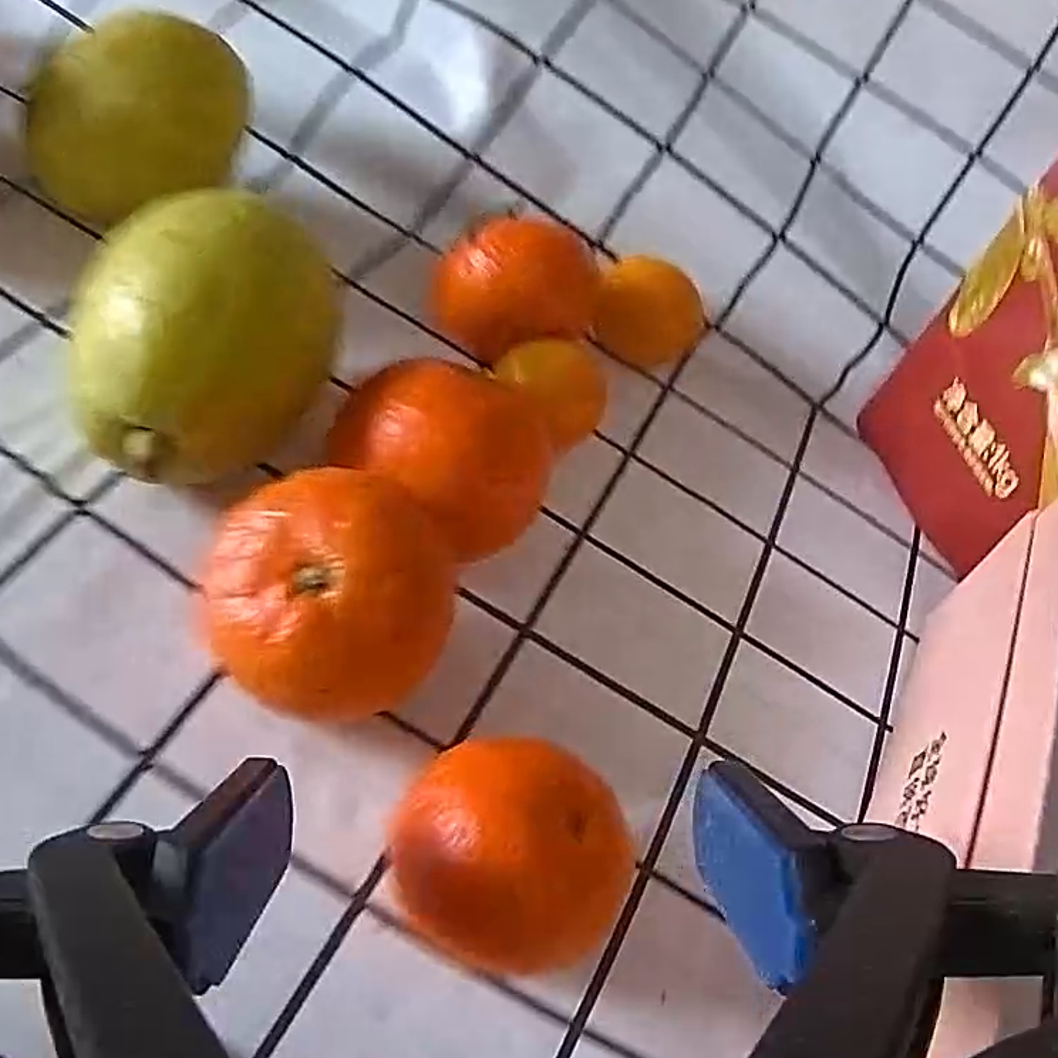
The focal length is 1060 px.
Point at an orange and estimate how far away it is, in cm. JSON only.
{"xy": [512, 852], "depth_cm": 16.7}
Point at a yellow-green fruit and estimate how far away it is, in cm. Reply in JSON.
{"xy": [140, 107], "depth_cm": 24.9}
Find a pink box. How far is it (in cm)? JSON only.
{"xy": [1001, 730], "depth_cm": 20.1}
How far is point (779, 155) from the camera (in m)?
0.33
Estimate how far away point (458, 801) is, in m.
0.17
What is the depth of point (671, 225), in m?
0.33
